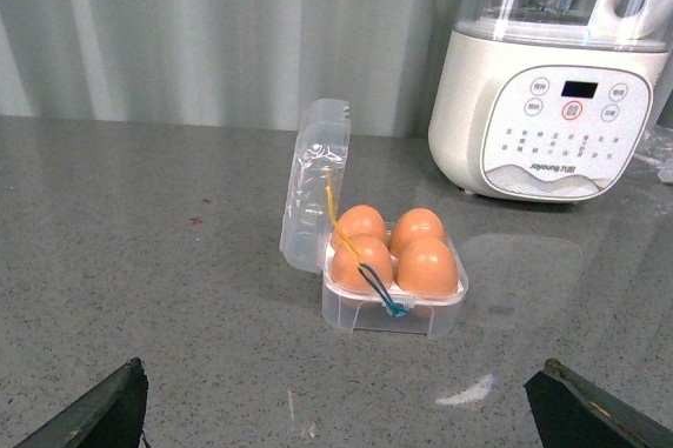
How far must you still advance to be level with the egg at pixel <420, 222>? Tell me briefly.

Still 24.4cm.

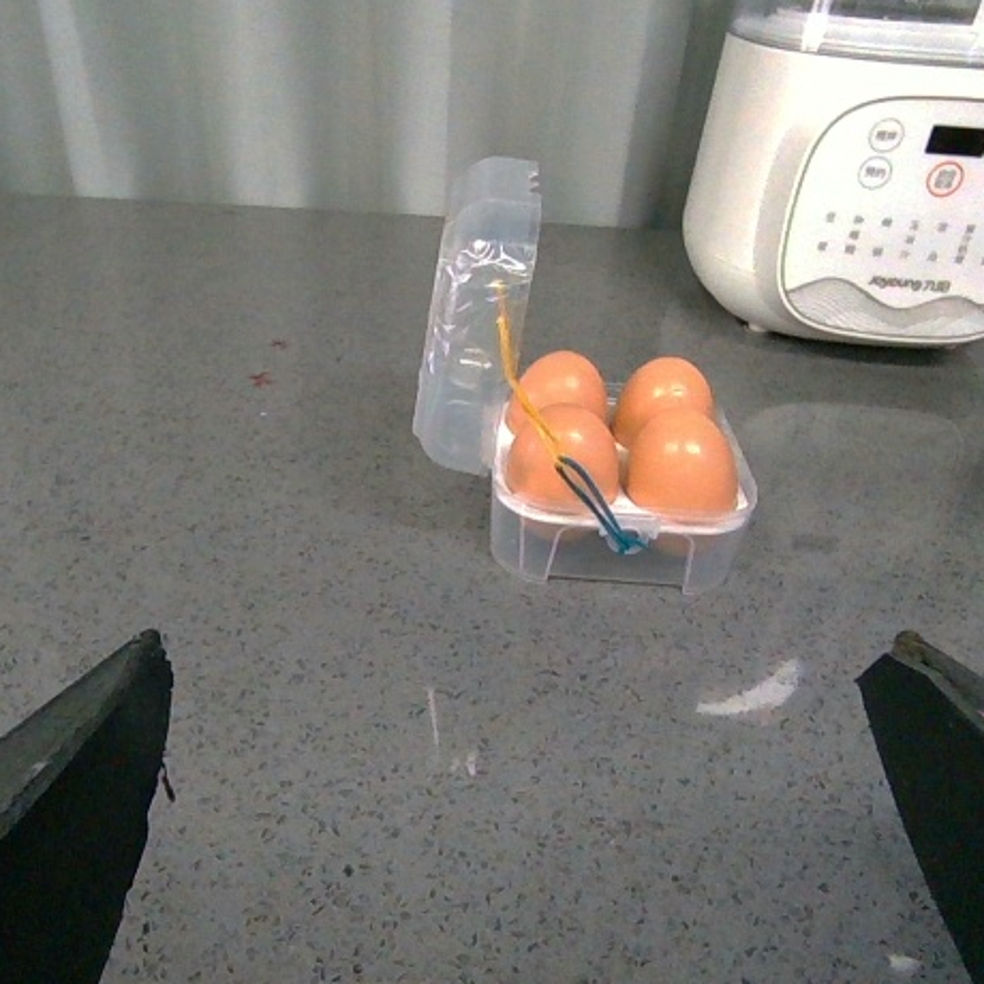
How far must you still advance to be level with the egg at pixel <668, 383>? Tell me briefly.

Still 24.4cm.

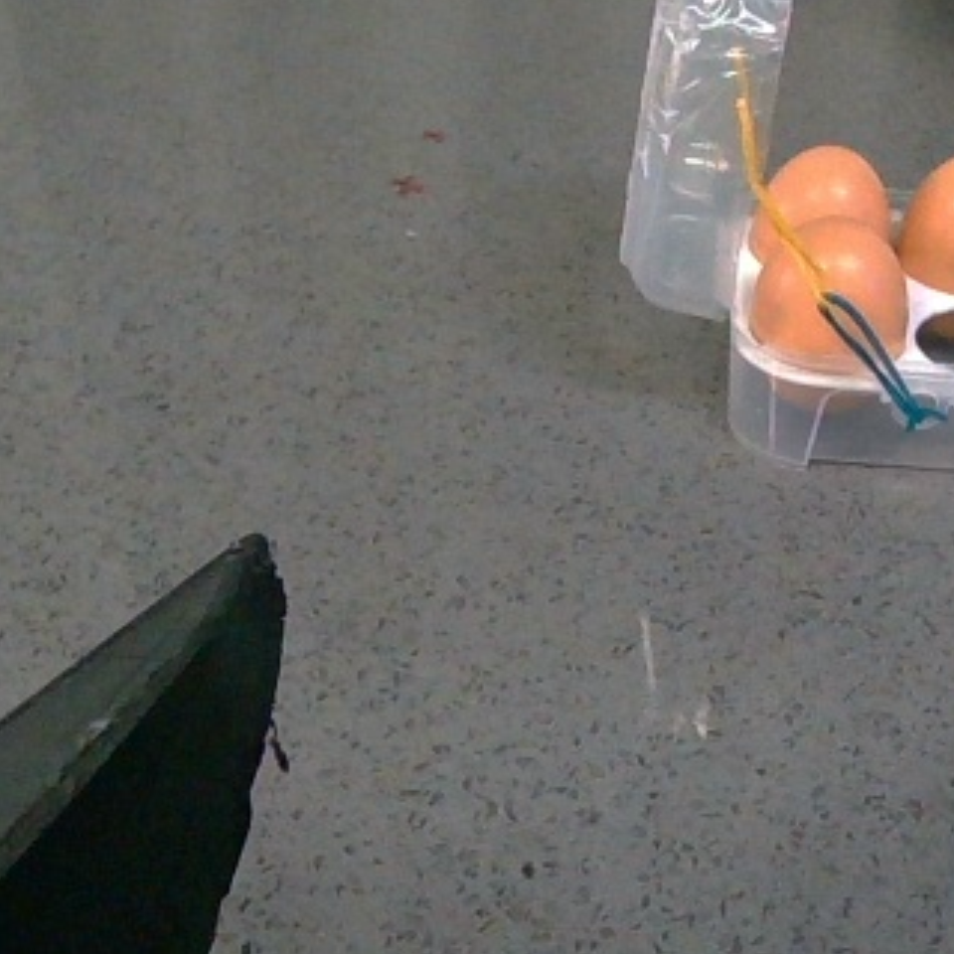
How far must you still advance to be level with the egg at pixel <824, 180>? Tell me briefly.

Still 24.6cm.

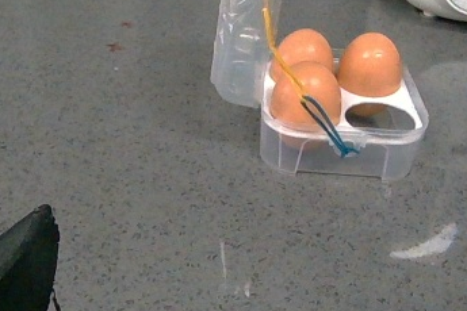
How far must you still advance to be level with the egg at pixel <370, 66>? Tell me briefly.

Still 23.3cm.

